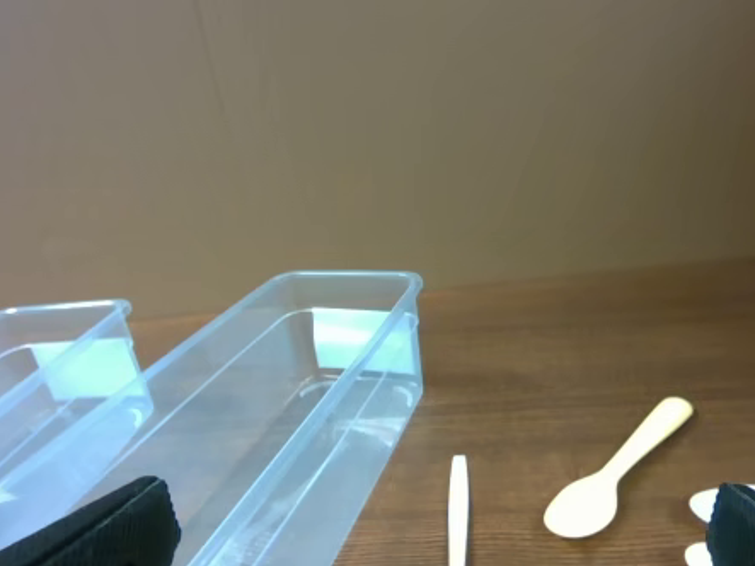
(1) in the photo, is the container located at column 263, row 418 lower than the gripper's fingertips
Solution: No.
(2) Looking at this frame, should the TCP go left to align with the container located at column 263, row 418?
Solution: Yes.
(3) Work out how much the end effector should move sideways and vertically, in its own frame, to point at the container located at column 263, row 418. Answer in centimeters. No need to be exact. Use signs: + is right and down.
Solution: (-14, 18)
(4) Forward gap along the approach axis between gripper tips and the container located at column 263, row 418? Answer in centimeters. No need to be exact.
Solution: 28
